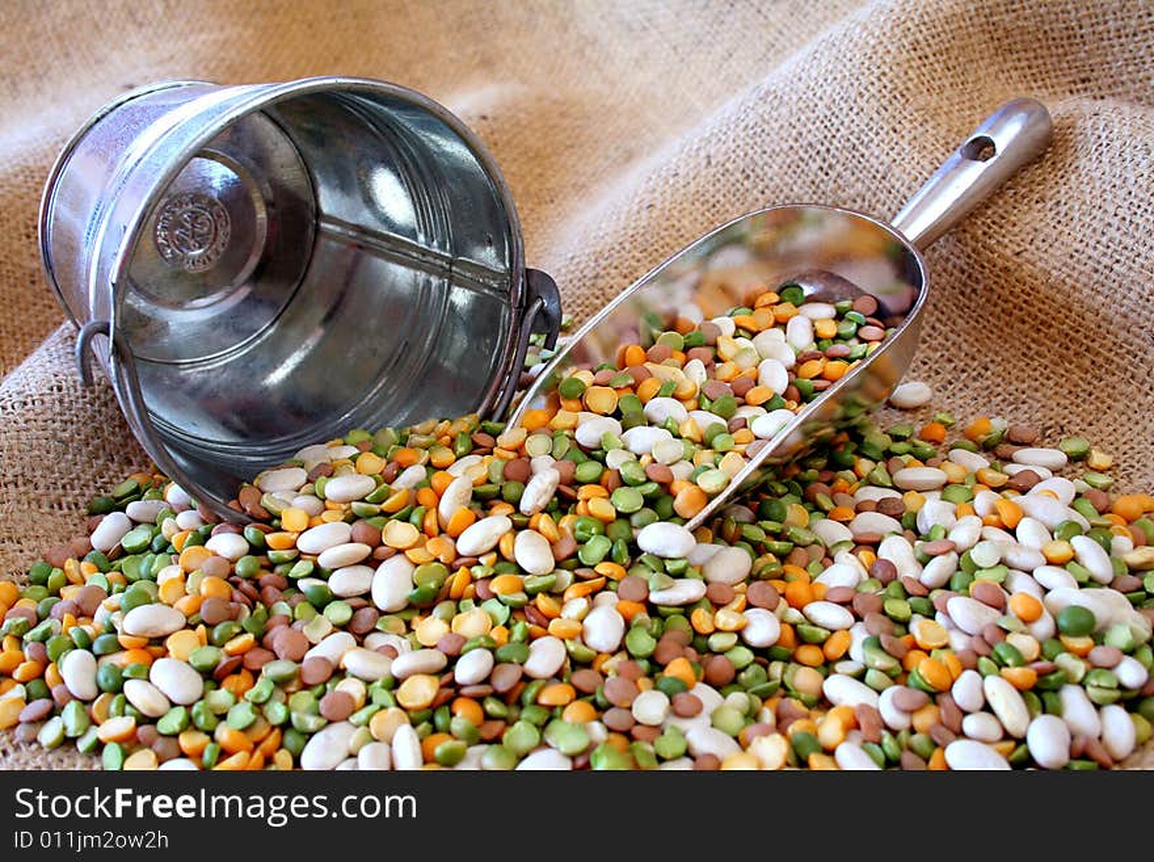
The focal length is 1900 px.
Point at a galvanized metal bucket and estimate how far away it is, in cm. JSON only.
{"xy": [287, 266], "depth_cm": 48.0}
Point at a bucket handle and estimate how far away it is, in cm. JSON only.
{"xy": [142, 417], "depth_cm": 40.3}
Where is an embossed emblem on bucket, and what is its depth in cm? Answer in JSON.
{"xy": [192, 231], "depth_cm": 46.8}
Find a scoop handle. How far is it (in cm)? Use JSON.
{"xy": [976, 169], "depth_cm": 47.2}
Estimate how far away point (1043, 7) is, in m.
0.502
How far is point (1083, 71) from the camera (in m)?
0.506
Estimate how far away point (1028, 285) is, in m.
0.481
